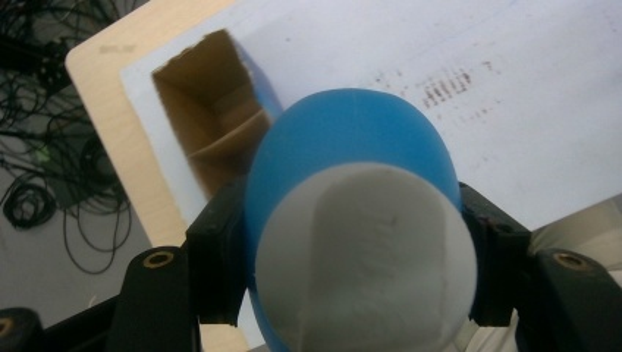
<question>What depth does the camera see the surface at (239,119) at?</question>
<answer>49.2 cm.</answer>
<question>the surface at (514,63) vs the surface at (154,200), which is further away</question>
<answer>The surface at (154,200).</answer>
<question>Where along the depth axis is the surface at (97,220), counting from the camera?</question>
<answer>132.0 cm.</answer>
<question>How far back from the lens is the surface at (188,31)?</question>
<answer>51.0 cm.</answer>
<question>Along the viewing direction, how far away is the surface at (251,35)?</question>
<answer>48.9 cm.</answer>
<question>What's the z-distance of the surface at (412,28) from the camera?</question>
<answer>46.4 cm.</answer>
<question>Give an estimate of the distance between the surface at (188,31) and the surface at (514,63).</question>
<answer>49.6 cm.</answer>
